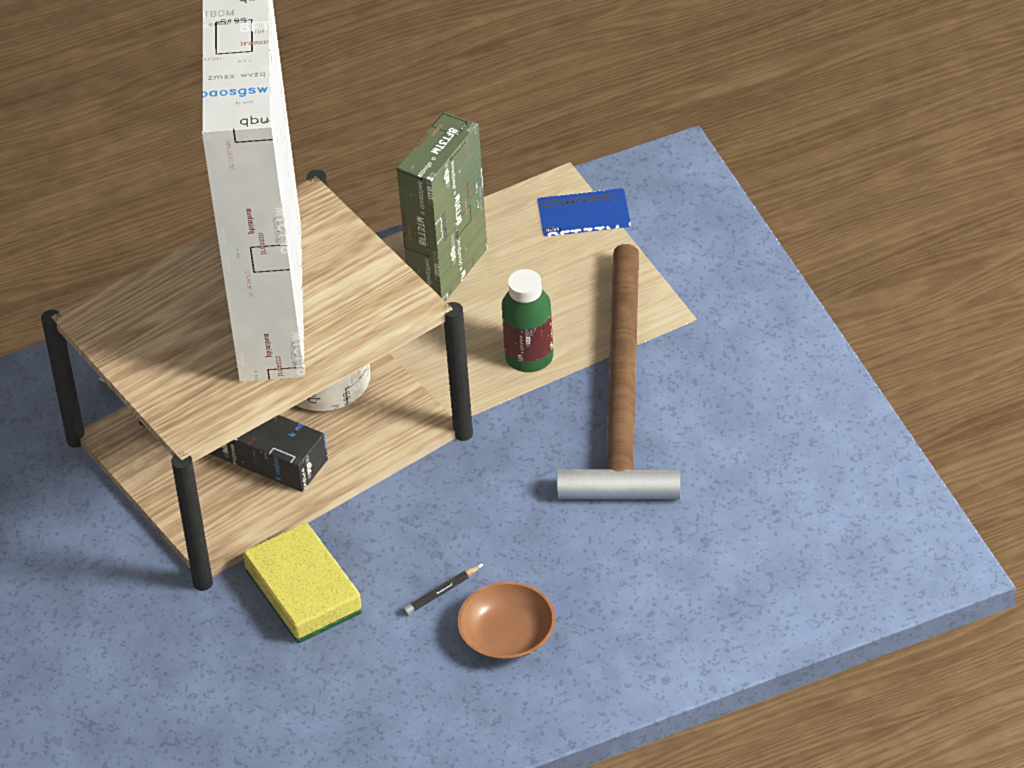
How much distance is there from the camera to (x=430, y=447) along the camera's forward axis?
10.667 ft

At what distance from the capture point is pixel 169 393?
309.4 cm

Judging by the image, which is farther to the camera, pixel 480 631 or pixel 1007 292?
pixel 1007 292

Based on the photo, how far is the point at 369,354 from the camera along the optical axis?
122.63 inches

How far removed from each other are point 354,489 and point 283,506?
0.066m

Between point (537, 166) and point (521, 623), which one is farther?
point (537, 166)

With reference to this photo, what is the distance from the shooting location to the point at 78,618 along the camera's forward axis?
3.143 meters

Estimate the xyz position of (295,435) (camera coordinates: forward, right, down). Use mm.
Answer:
(3214, -196, 47)

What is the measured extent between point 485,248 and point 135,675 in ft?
1.934

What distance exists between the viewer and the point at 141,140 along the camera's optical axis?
4593 mm

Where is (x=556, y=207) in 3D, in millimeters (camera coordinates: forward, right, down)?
(3463, 43, -172)

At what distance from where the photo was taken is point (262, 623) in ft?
10.269

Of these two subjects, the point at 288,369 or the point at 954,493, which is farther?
the point at 954,493

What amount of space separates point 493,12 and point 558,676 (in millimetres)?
1817

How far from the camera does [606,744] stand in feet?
9.947

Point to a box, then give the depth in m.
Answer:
[253, 186], 2.926 m

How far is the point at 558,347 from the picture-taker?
3.338m

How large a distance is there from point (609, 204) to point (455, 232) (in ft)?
0.623
